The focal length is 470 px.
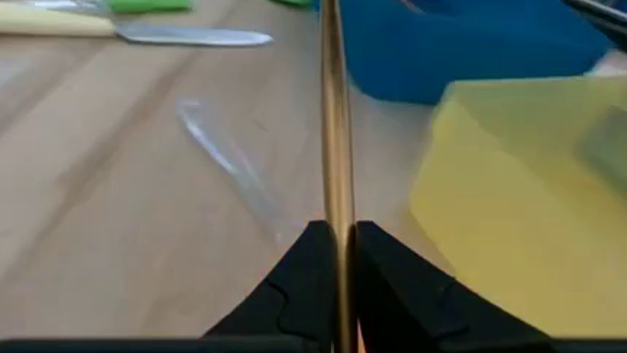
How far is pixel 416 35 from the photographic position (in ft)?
0.937

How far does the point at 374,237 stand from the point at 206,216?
0.426 ft

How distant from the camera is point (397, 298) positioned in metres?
0.073

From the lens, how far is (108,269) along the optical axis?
0.180 metres

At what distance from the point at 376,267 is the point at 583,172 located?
12.11 inches

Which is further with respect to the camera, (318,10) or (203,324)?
(318,10)

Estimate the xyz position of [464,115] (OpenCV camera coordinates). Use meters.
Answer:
(0.067, -0.027, 0.213)

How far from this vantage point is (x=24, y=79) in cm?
23.5

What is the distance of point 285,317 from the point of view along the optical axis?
0.064m

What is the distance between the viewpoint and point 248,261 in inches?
7.97

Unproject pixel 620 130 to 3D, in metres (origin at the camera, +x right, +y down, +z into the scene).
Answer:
(0.212, -0.032, 0.332)

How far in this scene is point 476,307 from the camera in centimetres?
6.8

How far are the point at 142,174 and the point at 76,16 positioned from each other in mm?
126

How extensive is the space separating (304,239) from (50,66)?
0.220m

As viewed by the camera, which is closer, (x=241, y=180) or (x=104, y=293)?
(x=104, y=293)

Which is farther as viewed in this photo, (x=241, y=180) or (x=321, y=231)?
(x=241, y=180)

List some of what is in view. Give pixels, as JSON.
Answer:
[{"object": "wooden handle", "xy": [333, 229]}, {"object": "slim wooden utensil", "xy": [333, 69]}]

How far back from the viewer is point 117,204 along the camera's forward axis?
20.1 cm
